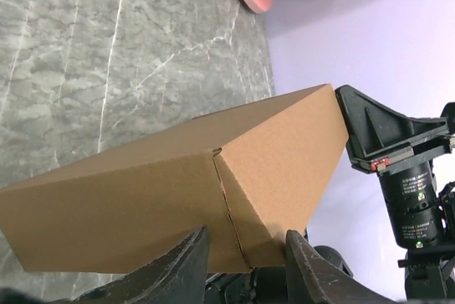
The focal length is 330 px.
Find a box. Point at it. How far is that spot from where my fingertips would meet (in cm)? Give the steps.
Where the fingertips would meet: pixel (246, 235), depth ≈ 14.9 cm
Box: pixel (245, 171), depth ≈ 14.3 cm
Forward = object depth - fingertip depth = 14.3 - 14.9 = -0.6 cm
Right of the fingertips ≈ 0.0 cm
Down from the fingertips ≈ -2.9 cm
Total distance = sqrt(forward^2 + right^2 + down^2) = sqrt((-0.6)^2 + 0.0^2 + (-2.9)^2) = 3.0 cm
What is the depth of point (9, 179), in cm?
22.7
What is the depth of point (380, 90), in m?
0.667
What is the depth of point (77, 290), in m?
0.263
